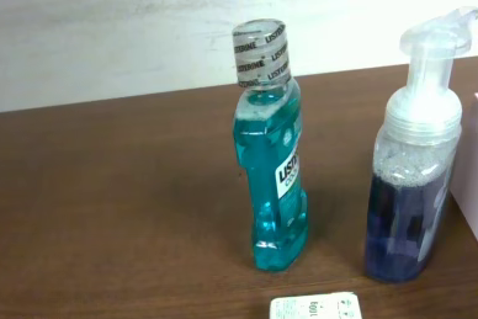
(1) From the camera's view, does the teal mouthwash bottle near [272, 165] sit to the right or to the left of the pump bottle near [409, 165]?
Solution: left
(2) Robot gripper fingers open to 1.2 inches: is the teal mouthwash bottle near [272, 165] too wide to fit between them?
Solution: Yep
